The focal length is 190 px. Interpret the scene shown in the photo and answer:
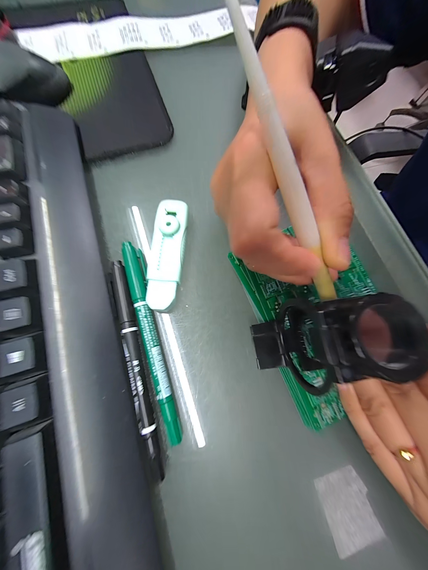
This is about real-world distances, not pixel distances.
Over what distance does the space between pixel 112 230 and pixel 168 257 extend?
0.062 m

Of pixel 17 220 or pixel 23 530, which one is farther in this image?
pixel 17 220

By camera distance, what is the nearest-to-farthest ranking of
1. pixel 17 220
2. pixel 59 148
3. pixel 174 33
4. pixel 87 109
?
pixel 17 220
pixel 59 148
pixel 87 109
pixel 174 33

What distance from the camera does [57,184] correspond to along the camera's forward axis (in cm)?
15.4

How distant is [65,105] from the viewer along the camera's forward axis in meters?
0.193

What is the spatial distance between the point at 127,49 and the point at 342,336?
0.364 m

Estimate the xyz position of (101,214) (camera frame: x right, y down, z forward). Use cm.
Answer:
(-9.7, -6.0, 16.5)

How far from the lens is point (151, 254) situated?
141mm

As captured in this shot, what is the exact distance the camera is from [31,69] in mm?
171

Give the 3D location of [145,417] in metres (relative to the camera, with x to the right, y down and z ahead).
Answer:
(-0.042, 0.081, 0.118)

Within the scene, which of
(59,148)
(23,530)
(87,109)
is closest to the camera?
(23,530)

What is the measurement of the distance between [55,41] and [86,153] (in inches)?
6.58

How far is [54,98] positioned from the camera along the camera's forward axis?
18.5 centimetres

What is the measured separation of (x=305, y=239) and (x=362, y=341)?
0.057m

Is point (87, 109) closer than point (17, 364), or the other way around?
point (17, 364)

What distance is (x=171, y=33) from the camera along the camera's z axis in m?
0.231

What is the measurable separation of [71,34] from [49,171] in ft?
0.697

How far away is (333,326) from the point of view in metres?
0.103

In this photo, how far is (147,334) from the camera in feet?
0.422

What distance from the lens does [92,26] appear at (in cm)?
22.5

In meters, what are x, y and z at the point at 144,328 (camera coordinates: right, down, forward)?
(-0.047, 0.030, 0.130)

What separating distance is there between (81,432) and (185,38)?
0.398 meters

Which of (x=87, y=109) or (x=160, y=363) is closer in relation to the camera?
(x=160, y=363)
